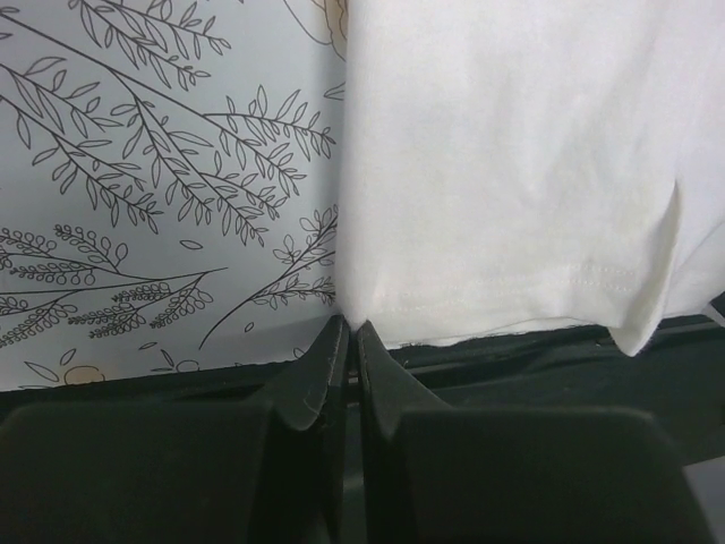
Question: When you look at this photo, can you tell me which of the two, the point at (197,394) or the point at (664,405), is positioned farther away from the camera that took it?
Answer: the point at (664,405)

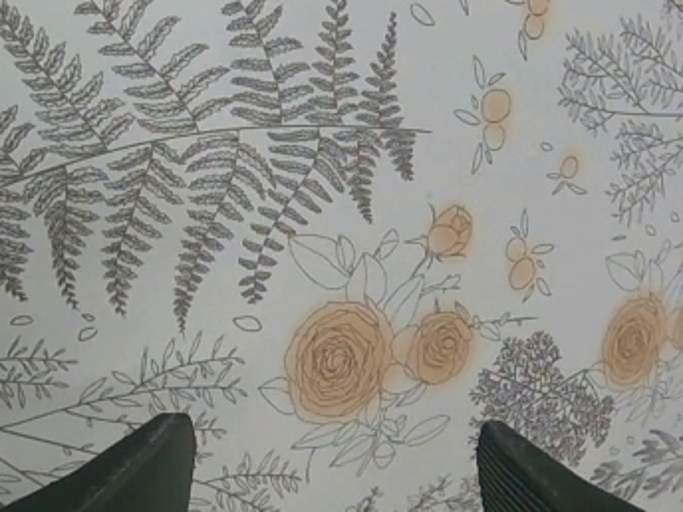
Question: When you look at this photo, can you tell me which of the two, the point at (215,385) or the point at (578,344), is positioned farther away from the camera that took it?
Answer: the point at (578,344)

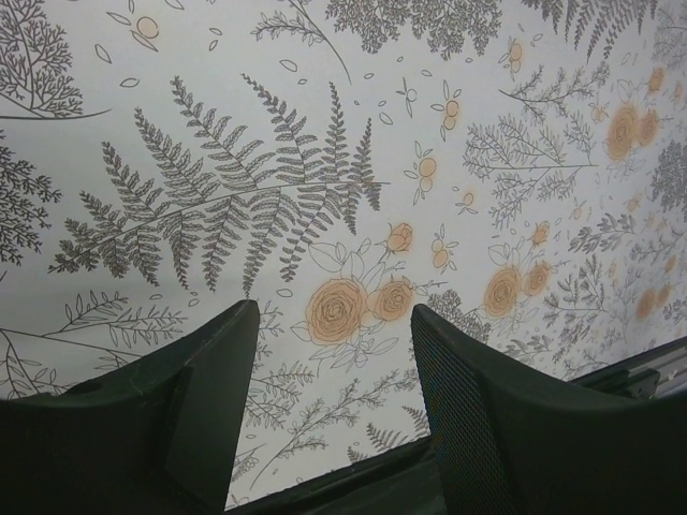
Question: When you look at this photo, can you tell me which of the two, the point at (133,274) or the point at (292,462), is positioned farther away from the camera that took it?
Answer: the point at (292,462)

